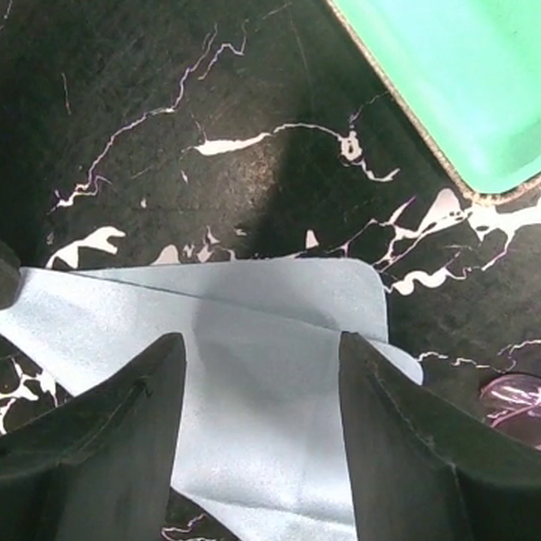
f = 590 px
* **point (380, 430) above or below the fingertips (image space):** below
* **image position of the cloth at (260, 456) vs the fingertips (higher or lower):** lower
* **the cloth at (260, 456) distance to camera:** 17.4 centimeters
